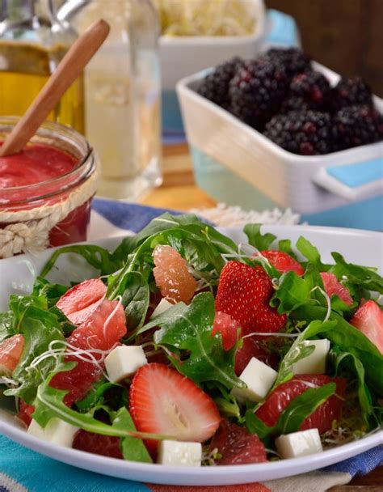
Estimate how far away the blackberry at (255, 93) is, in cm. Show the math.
Edge pixels: (279, 64), (241, 120)
Real size: about 4.1 cm
Apparent size = sqrt((279 - 241)^2 + (120 - 64)^2) = 68 px
Focal length: about 1400 px
Distance = focal length * real size / apparent size = 1400 * 4.1 / 68 = 84.4 cm
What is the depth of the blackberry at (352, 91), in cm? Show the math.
Edge pixels: (331, 93), (372, 93)
Real size: about 2.5 cm
Apparent size = 372 - 331 = 41 px
Distance = focal length * real size / apparent size = 1400 * 2.5 / 41 = 85.4 cm
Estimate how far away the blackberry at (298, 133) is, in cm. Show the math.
Edge pixels: (263, 132), (333, 133)
Real size: about 4.0 cm
Apparent size = sqrt((333 - 263)^2 + (133 - 132)^2) = 70 px
Distance = focal length * real size / apparent size = 1400 * 4.0 / 70 = 80.0 cm
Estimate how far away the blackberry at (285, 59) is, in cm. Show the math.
Edge pixels: (264, 53), (311, 68)
Real size: about 3.1 cm
Apparent size = sqrt((311 - 264)^2 + (68 - 53)^2) = 49 px
Distance = focal length * real size / apparent size = 1400 * 3.1 / 49 = 88.6 cm
